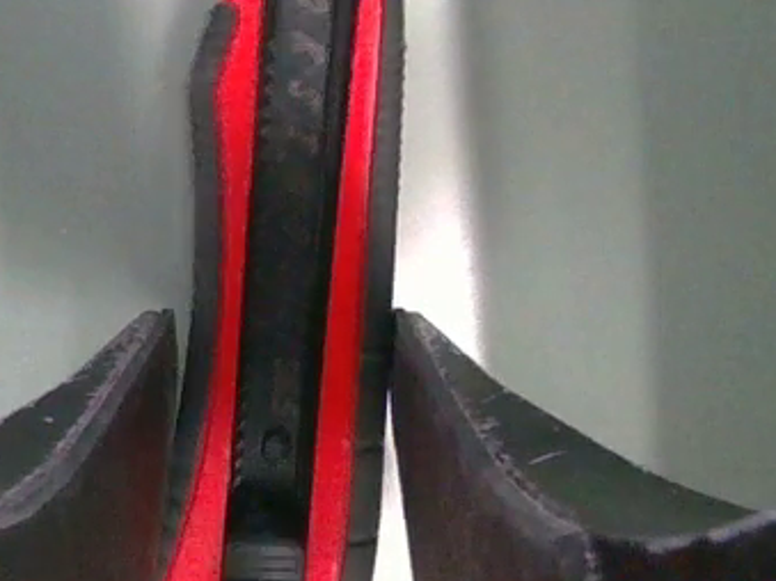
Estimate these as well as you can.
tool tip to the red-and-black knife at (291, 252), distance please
0.6 inches.

